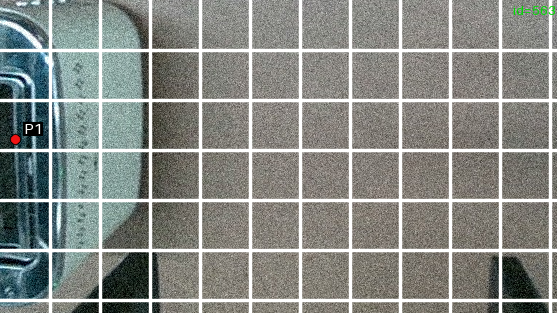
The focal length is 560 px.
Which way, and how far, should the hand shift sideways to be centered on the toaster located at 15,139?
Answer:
266 mm to the left.
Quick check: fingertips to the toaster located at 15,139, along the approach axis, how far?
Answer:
Approximately 281 mm.
